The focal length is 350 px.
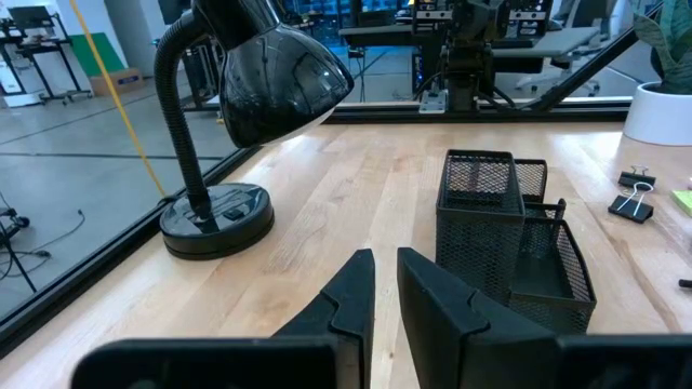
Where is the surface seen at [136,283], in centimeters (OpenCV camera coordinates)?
(-20.8, 8.4, 34.0)

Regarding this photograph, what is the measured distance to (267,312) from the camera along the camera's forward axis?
292 millimetres

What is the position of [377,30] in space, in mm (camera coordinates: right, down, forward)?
(102, -585, 1216)

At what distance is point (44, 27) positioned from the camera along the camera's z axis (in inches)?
178.47

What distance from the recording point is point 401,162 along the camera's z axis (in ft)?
1.78

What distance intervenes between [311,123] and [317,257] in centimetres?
13.4

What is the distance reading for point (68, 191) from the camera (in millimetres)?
2609

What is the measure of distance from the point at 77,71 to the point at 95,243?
4.42 m

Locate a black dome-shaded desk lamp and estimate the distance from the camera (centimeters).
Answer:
[249,119], 29.4 centimeters

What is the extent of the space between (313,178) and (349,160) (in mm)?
81

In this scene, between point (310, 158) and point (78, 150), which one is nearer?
point (310, 158)

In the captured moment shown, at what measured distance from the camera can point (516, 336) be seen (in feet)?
0.18

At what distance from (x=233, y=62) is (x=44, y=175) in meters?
3.64

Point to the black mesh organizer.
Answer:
[508,238]

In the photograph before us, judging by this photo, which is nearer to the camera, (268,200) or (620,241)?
(620,241)

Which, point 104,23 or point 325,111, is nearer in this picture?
point 325,111

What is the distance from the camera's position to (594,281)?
0.29 m

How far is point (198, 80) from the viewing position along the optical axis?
415.6cm

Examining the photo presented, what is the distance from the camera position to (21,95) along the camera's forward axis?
4679 mm
